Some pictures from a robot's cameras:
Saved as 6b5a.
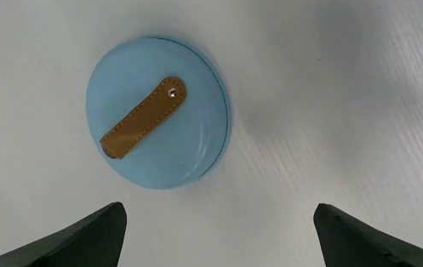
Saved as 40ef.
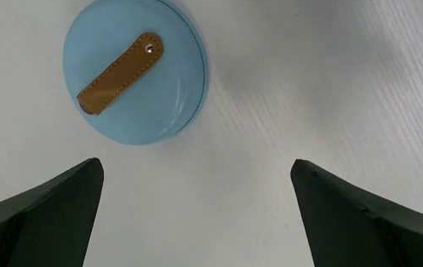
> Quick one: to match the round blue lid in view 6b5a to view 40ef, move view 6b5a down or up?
up
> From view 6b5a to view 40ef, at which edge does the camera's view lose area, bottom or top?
top
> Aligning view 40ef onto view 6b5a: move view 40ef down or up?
down
